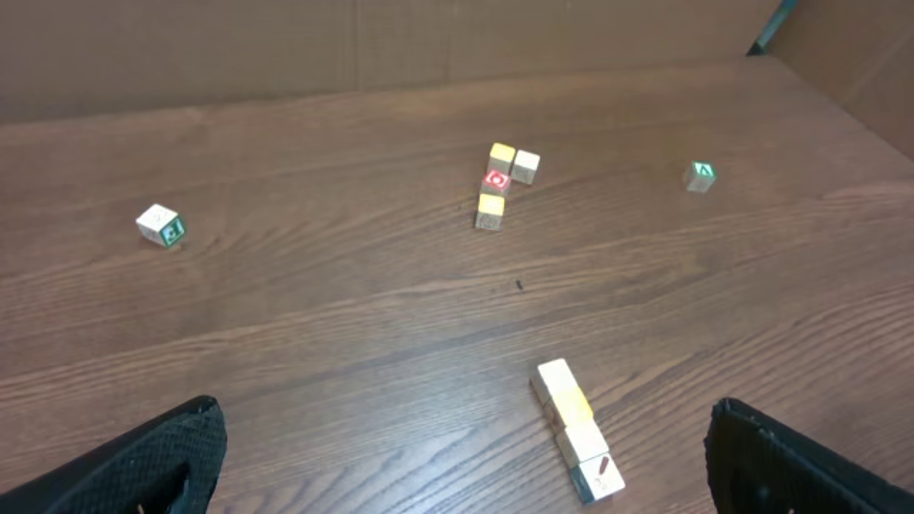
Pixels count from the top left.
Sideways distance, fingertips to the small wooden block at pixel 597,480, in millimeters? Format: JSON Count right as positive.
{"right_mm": 117}
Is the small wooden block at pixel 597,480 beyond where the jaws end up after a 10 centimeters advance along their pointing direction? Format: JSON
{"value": true}
